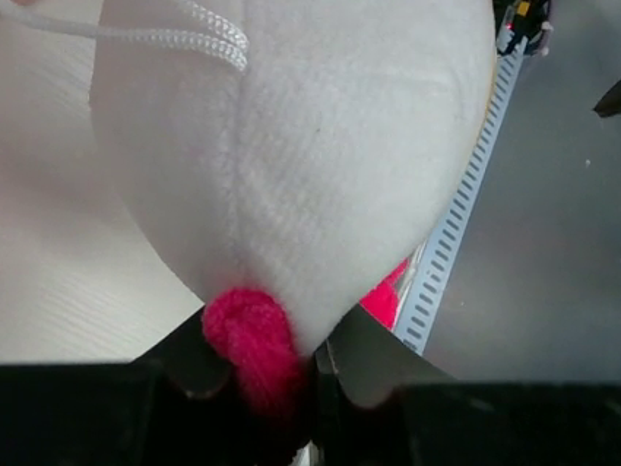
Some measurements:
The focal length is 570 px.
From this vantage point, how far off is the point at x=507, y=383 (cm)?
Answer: 3 centimeters
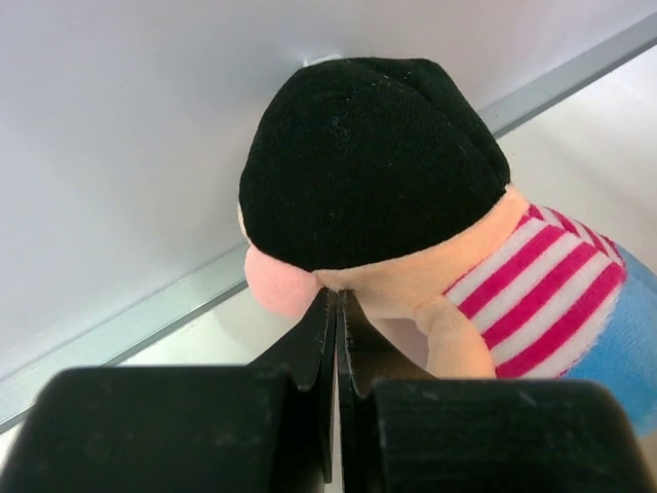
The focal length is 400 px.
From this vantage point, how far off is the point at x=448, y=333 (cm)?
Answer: 14 centimeters
